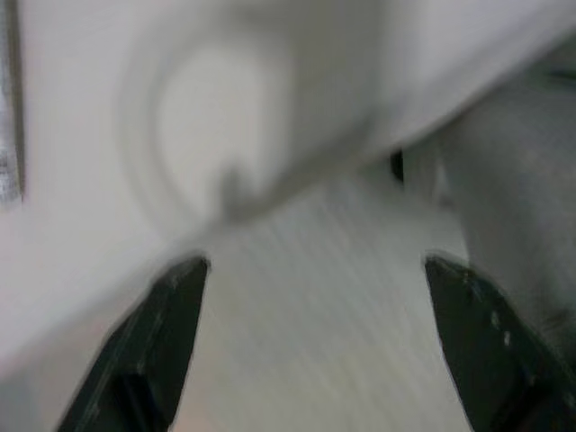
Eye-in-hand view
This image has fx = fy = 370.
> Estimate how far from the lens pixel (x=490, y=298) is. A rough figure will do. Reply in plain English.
Judging by eye, pixel (x=490, y=298) is 0.08 m from the camera.
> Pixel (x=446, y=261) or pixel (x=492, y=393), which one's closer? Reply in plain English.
Of pixel (x=492, y=393) and pixel (x=446, y=261), the lower depth value goes to pixel (x=492, y=393).
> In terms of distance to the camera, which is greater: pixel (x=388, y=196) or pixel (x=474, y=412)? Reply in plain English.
Given pixel (x=388, y=196) and pixel (x=474, y=412), the farther one from the lens is pixel (x=388, y=196).
